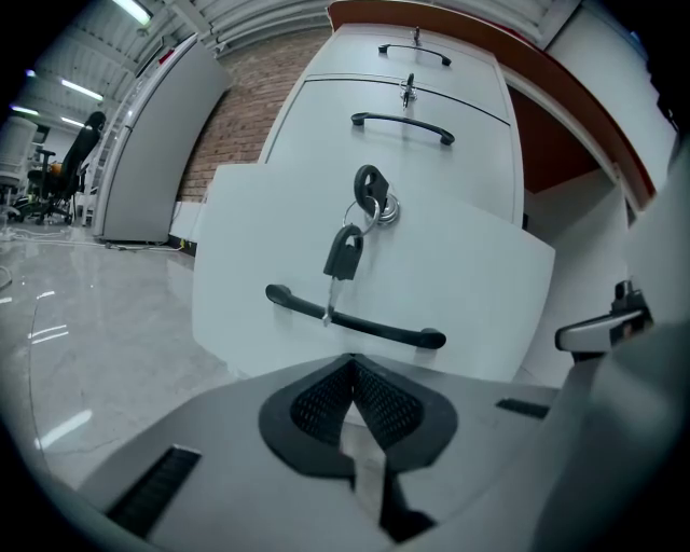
Does the camera see point (430, 401) at a greater distance than point (398, 170)?
Answer:
No
Work out how far point (364, 145) is from the camera's viewpoint.
Answer:
Approx. 14.3 cm
Tell me the distance from the camera to point (225, 369).
Answer:
Approx. 19.4 cm
Please report the distance between the lens and point (287, 201).
Answer:
Approx. 15.9 cm
Give the depth of point (253, 251) relative to the camera.
Answer:
Approx. 16.9 cm
Please report the distance between the lens and point (319, 254).
Answer:
Approx. 15.9 cm
